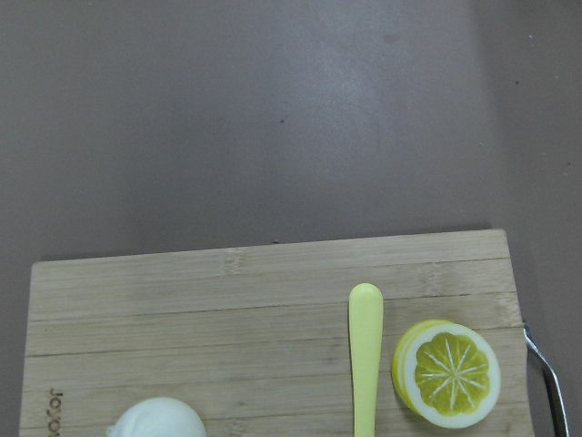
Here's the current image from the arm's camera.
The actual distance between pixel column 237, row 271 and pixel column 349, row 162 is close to 12 centimeters.
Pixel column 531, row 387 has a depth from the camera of 27 centimeters.
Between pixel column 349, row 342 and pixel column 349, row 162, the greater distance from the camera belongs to pixel column 349, row 162.
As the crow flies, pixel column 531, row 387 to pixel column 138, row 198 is 30 centimeters.
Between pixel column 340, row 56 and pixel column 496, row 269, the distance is 20 centimeters.
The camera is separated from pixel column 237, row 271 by 29 centimeters.
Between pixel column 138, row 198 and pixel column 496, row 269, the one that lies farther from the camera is pixel column 138, row 198.
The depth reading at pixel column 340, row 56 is 34 centimeters.
